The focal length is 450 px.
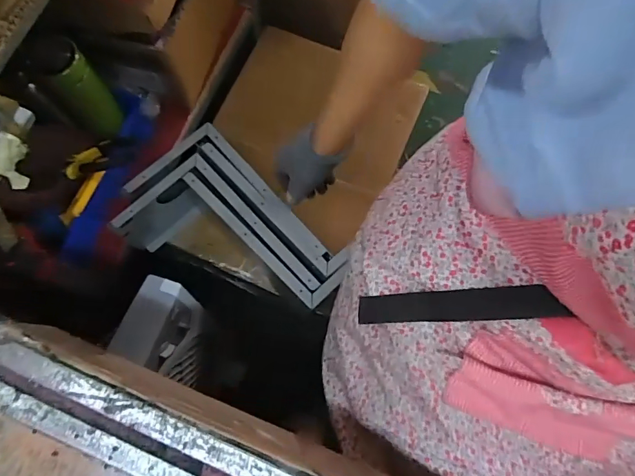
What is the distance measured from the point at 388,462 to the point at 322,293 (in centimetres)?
23.8

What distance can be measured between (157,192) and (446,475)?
485 millimetres

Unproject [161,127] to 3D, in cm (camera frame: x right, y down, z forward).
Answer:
(-27.4, -19.3, 77.2)

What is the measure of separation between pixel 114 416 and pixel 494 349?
0.291 metres

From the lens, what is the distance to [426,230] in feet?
1.205

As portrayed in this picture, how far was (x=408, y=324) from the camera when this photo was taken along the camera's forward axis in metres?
0.372

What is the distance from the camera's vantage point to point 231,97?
756 millimetres

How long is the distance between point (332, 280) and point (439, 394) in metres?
0.264

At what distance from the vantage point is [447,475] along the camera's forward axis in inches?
14.44

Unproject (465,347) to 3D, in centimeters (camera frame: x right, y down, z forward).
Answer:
(12.0, 8.9, 37.7)

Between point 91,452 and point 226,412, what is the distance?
0.293 ft

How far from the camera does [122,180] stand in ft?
2.090

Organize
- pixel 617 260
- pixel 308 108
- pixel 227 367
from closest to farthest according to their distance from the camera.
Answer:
pixel 617 260 < pixel 308 108 < pixel 227 367

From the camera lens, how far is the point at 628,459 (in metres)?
0.374

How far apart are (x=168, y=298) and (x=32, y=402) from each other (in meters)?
0.282

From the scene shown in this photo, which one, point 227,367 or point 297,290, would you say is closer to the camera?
point 297,290

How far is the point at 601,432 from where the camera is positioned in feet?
1.215

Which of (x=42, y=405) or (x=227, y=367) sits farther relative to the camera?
(x=227, y=367)

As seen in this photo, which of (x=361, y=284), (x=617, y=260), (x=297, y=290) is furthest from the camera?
(x=297, y=290)

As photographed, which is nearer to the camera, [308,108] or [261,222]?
[261,222]

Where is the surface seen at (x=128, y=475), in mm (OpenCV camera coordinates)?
(-114, 143, 266)

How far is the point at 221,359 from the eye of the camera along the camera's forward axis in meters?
0.881

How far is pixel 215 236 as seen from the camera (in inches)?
30.50
